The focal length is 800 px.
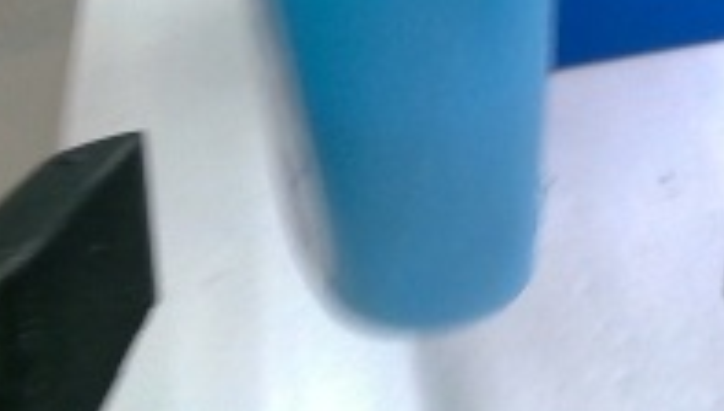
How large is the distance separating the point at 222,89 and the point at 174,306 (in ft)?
0.343

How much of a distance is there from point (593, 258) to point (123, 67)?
0.704 feet

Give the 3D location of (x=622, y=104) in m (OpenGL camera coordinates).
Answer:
(0.099, 0.039, -0.300)

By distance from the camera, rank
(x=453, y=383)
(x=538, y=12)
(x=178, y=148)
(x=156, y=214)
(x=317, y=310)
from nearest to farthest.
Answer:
1. (x=538, y=12)
2. (x=453, y=383)
3. (x=317, y=310)
4. (x=156, y=214)
5. (x=178, y=148)

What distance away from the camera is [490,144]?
108 mm

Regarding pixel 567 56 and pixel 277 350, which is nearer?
pixel 277 350

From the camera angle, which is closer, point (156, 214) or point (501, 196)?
point (501, 196)

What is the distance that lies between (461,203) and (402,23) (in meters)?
0.032

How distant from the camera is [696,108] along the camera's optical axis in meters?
0.295

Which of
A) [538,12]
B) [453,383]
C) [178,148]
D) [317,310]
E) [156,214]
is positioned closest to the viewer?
[538,12]

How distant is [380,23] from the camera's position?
0.091 metres

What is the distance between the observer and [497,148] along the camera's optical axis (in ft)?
0.360

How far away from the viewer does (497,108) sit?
0.343 ft

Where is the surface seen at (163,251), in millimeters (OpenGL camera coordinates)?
(-69, -16, -281)

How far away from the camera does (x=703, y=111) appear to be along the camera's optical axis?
293 millimetres

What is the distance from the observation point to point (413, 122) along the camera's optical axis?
0.335 feet

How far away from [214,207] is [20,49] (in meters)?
1.248

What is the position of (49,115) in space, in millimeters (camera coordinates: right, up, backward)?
(-495, 144, -1260)

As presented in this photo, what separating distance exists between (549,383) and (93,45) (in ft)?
0.819

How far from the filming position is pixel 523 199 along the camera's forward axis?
0.400 ft

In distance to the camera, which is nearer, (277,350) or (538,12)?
(538,12)

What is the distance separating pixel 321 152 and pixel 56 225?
4.1 centimetres

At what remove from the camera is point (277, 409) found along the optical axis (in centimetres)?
23.9
